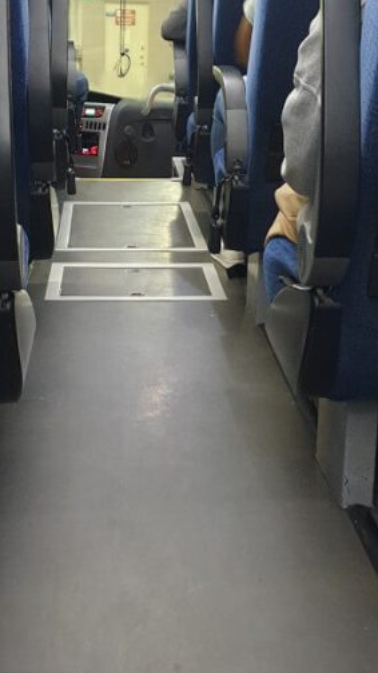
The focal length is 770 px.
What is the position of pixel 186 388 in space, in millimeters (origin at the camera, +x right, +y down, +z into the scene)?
(-9, 140, 2137)

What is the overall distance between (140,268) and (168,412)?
130 cm

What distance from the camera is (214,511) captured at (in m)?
1.61

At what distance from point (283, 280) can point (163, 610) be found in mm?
684

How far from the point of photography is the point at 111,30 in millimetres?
7965

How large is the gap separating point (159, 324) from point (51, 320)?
0.37 meters

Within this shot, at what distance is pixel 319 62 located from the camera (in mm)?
1243

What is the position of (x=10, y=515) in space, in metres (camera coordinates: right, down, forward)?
(-0.37, 0.36, 1.58)

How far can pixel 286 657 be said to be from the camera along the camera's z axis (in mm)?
1266

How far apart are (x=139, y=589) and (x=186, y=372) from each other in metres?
0.91

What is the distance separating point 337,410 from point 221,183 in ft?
4.37

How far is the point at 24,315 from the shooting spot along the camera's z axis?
54.0 inches

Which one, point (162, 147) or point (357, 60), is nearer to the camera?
point (357, 60)

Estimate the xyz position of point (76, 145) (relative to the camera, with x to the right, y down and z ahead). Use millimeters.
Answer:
(-879, -1499, 5862)

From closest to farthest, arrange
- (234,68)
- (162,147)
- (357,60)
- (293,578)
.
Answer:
(357,60), (293,578), (234,68), (162,147)

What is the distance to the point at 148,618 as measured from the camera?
133 centimetres

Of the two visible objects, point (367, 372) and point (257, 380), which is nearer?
point (367, 372)

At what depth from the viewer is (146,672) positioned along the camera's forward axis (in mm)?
1230

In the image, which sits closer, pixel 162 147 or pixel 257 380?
pixel 257 380

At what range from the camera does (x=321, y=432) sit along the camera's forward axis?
1746 millimetres

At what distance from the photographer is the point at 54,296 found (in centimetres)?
283

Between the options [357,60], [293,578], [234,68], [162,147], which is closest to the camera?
[357,60]

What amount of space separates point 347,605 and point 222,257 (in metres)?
2.08
